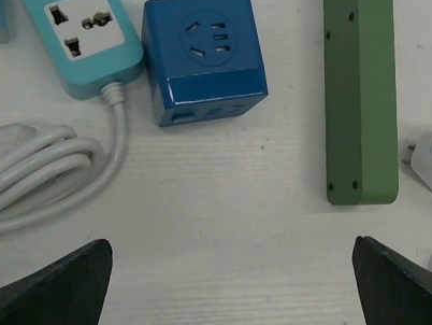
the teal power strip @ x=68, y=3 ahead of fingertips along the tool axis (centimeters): 14.3
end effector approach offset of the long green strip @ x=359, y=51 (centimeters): 15.4
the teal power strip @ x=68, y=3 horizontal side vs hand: left
